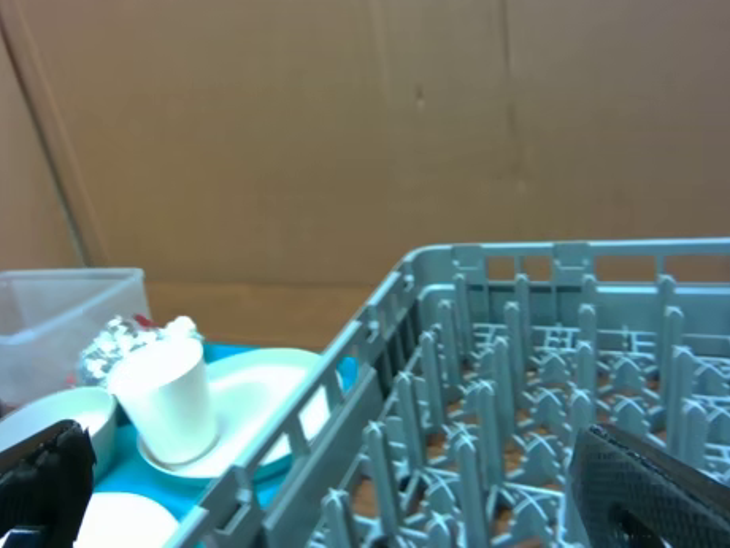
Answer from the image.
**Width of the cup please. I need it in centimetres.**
6

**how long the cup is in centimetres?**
10

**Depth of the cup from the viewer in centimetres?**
40

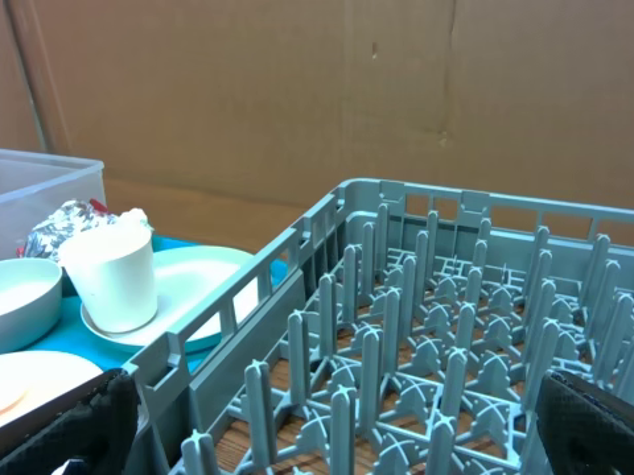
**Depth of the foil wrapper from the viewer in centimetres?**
47

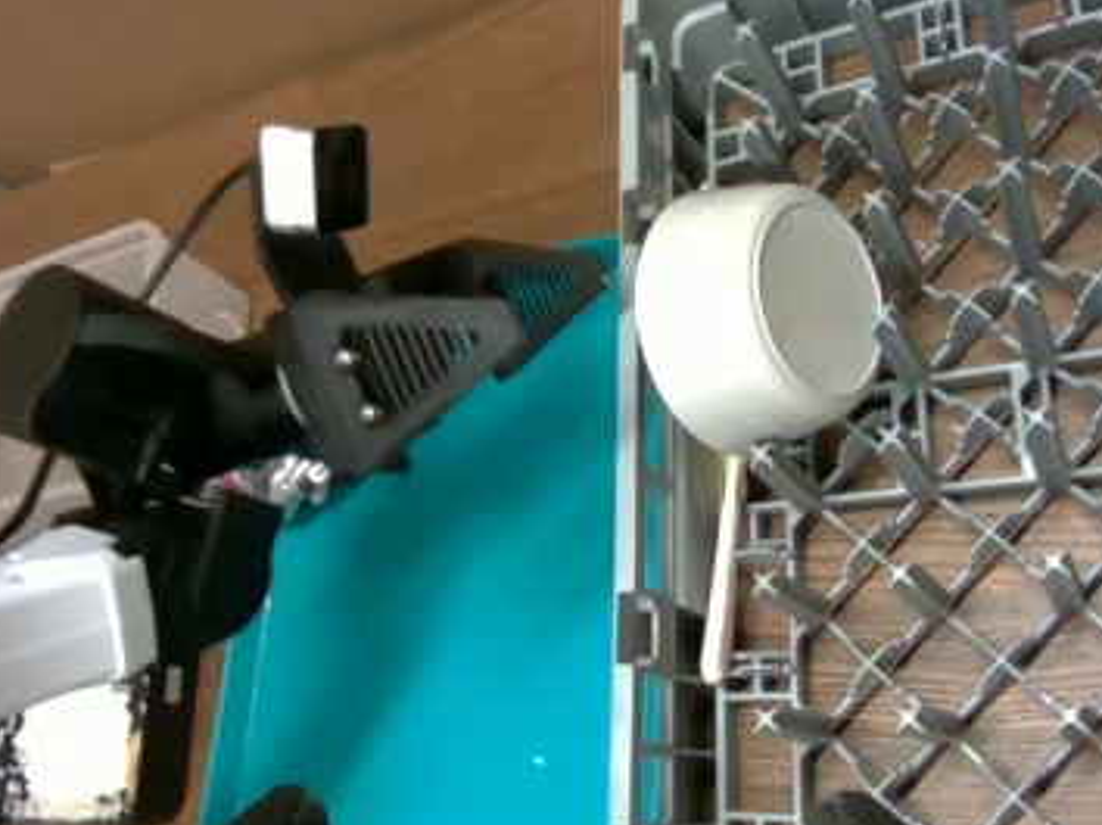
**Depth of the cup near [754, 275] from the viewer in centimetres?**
39

